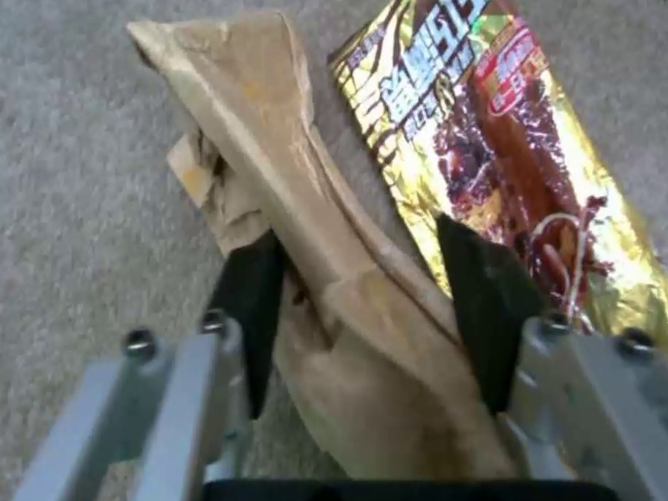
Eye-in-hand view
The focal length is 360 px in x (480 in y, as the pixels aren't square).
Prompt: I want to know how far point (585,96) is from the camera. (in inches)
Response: 7.3

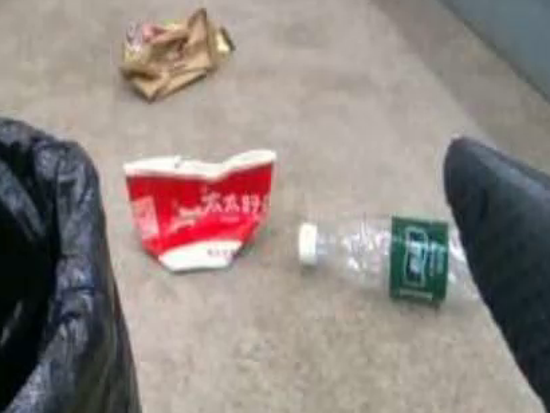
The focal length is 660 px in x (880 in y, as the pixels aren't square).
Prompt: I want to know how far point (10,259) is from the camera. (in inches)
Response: 14.3

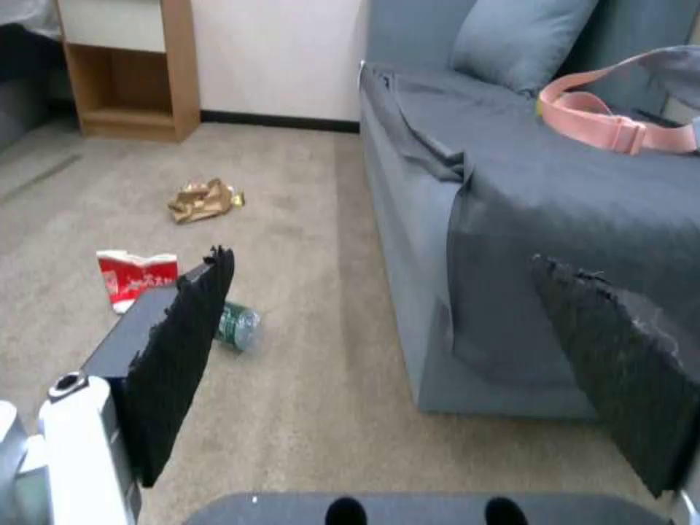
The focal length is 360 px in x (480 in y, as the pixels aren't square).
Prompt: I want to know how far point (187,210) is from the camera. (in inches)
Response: 39.4

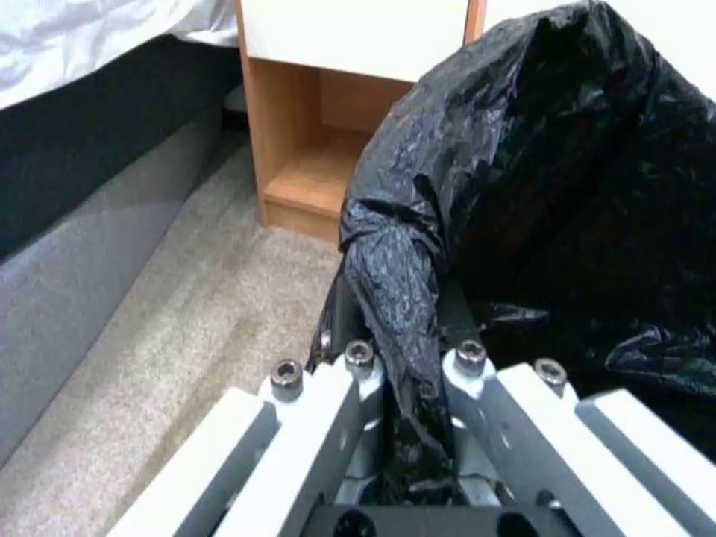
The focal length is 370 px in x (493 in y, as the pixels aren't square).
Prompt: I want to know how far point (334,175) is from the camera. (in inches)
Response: 31.9

